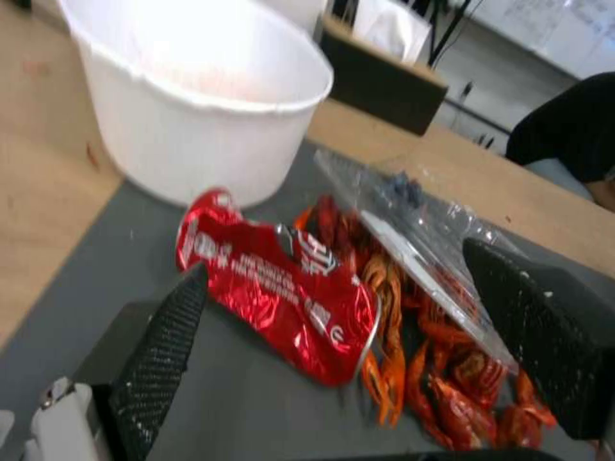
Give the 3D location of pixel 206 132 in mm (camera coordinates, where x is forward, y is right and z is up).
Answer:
(223, -73, 55)

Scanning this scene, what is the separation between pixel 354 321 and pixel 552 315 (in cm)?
13.6

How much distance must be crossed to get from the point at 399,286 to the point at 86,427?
246 millimetres

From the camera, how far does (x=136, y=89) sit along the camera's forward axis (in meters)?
0.205

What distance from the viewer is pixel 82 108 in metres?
0.298

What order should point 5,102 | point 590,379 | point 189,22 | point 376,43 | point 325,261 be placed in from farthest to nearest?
point 376,43
point 189,22
point 5,102
point 325,261
point 590,379

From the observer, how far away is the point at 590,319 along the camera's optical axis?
72mm

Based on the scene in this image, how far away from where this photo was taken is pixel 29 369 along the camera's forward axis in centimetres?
17.0

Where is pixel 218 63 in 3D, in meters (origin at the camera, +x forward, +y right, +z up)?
(0.376, -0.108, 0.156)

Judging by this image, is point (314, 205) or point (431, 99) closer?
point (314, 205)

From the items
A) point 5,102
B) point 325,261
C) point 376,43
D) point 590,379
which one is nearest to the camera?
point 590,379

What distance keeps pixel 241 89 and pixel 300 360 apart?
0.884 feet

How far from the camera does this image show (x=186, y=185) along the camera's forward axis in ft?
0.844

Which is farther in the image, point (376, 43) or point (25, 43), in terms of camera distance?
point (376, 43)

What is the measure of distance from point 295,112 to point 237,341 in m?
0.138

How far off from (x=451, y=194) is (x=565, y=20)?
7.814 ft

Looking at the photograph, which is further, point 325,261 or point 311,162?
point 311,162

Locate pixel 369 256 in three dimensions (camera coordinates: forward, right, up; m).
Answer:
(0.292, 0.059, -0.016)

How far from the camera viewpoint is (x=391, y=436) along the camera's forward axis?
0.225 metres

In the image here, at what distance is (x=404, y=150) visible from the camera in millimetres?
527

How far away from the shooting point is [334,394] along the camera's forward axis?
227 mm

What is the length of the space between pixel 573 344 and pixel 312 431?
6.61 inches

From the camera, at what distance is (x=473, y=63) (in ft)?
7.843
